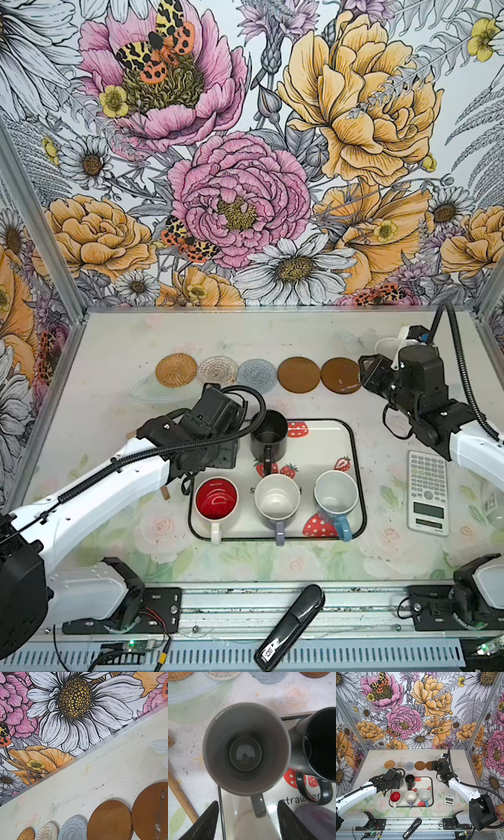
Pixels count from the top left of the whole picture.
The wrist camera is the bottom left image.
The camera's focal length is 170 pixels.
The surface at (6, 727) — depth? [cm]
52.0 centimeters
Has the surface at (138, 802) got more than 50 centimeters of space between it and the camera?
No
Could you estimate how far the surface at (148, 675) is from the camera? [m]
0.391 meters
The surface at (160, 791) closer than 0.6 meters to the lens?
Yes
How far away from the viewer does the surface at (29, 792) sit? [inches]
25.6 inches
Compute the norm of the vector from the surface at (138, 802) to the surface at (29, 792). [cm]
47.2 centimeters
